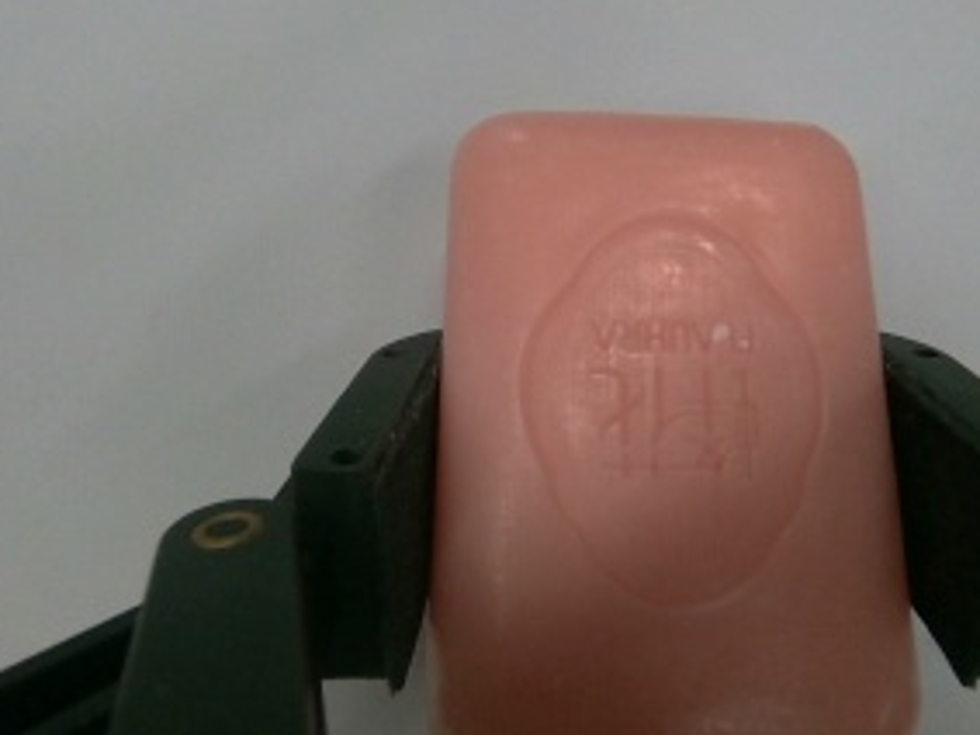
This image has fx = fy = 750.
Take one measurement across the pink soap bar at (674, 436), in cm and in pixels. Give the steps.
Physical size ≈ 4.5 cm
Edge pixels: (441, 436), (888, 436)
Size in pixels = 888 - 441 = 447 px
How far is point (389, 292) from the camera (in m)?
0.115
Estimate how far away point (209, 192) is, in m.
0.118
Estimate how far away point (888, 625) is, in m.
0.071
